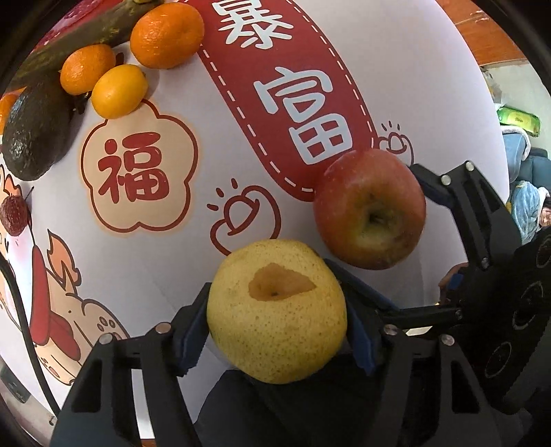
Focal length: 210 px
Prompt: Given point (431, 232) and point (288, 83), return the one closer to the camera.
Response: point (288, 83)

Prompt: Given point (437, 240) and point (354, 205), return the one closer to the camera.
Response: point (354, 205)

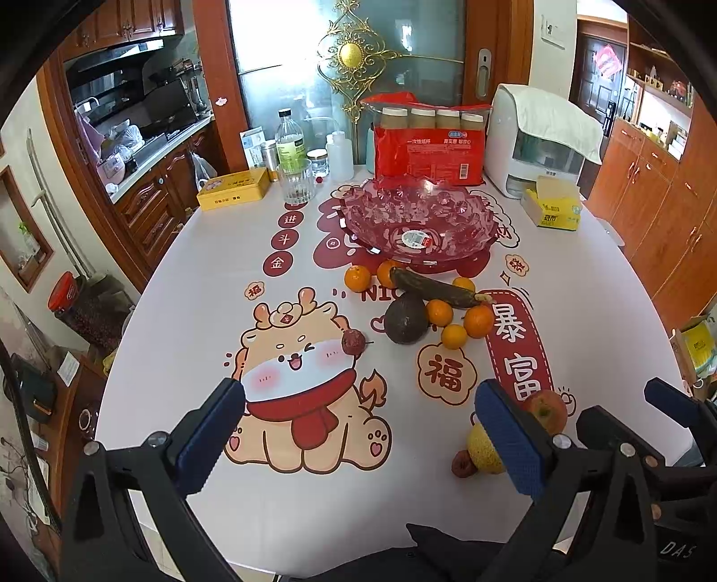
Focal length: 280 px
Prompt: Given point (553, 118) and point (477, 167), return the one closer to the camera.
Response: point (553, 118)

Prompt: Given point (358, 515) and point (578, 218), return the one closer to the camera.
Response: point (358, 515)

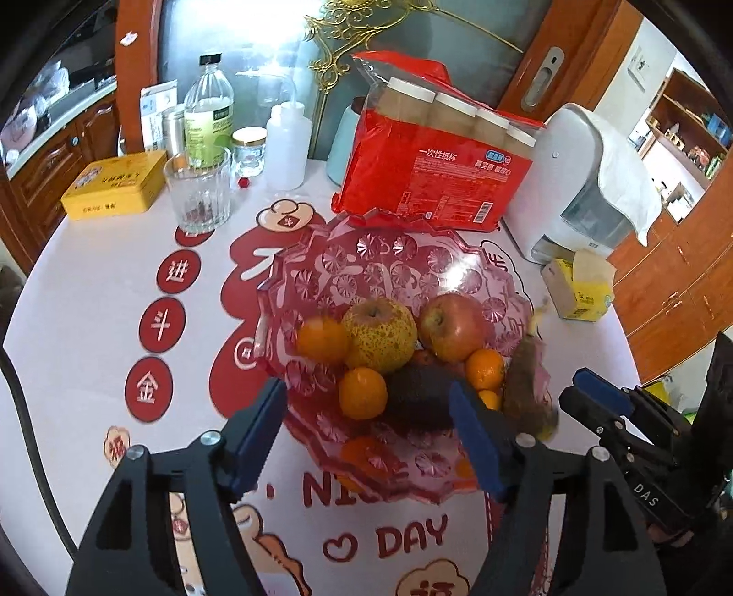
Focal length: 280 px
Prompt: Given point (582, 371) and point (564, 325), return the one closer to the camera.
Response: point (582, 371)

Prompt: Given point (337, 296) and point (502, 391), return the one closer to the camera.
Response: point (502, 391)

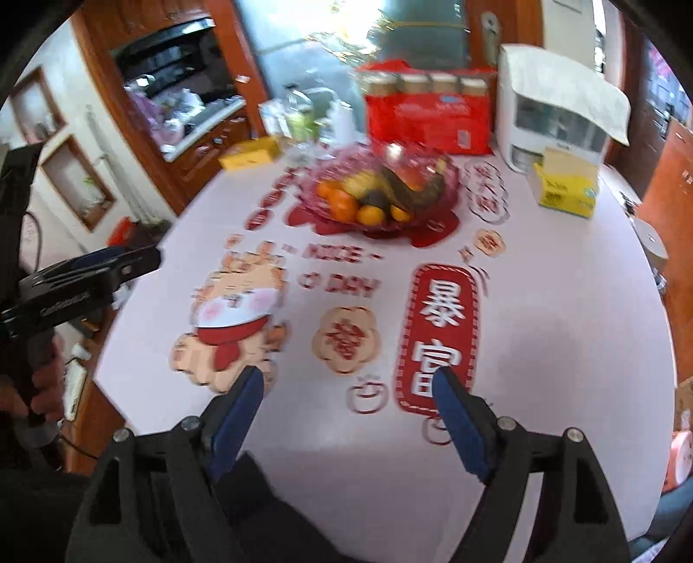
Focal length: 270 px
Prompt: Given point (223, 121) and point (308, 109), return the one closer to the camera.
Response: point (308, 109)

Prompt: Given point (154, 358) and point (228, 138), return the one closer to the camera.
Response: point (154, 358)

